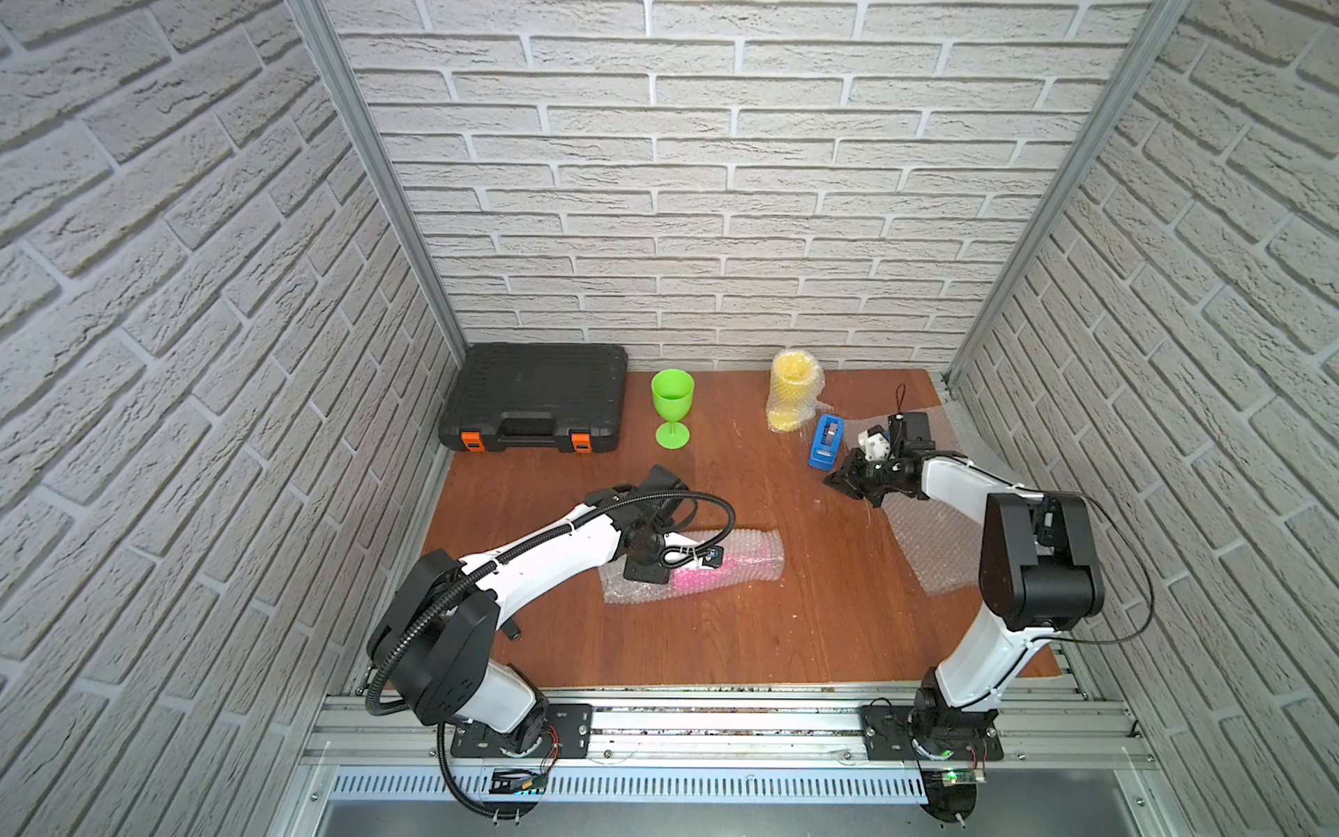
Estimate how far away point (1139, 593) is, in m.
0.754
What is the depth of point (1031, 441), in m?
0.990
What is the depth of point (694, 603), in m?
0.880
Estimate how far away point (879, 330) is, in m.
1.176
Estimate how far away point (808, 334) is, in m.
1.182
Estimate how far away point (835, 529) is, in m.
0.979
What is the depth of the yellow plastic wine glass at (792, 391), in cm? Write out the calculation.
True span ≈ 17.4 cm
Edge pixels: (790, 430), (795, 352)
Span in the image = √((795 − 790)² + (430 − 352)²) = 78 px
Focal length ≈ 510 px
Depth = focal length × true span ÷ span in the image = 510 × 17.4 ÷ 78 = 113.8 cm
